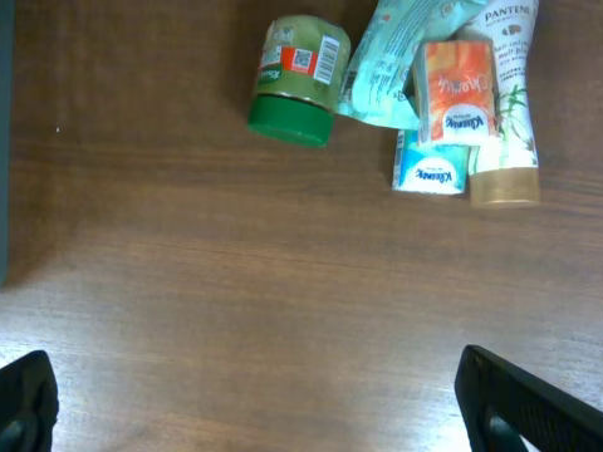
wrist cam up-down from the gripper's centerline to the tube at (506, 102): 2.3 centimetres up.
